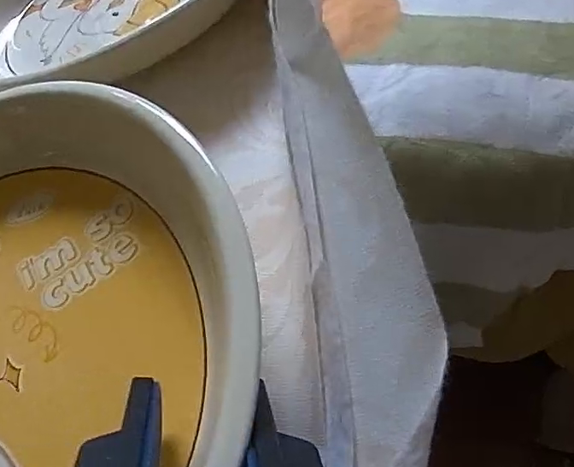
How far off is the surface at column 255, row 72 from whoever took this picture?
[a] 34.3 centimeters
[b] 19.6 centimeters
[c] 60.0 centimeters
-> b
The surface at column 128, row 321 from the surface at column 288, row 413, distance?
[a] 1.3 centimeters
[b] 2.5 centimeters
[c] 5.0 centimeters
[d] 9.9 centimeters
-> c
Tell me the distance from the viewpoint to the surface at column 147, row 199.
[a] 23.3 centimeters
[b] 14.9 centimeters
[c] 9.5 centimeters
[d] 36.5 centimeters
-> b
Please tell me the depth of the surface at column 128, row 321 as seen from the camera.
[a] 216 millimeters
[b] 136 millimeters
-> b
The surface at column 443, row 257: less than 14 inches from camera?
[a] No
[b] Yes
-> a
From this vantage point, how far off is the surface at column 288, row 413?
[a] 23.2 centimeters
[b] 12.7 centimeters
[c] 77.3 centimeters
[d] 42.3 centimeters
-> b
